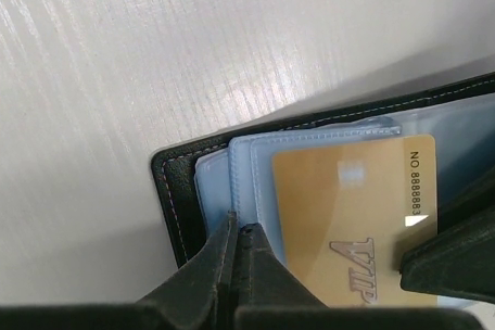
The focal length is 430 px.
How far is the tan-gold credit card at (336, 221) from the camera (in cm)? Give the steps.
True size ≈ 5.2 cm
Edges: (281, 223), (436, 220)
Size in the image = √((436 - 281)² + (223 - 220)²) = 155 px
Distance = focal length × true size / size in the image = 430 × 5.2 / 155 = 14.4 cm
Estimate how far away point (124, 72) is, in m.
0.12
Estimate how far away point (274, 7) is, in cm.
13.8
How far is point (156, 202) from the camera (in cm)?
14.0
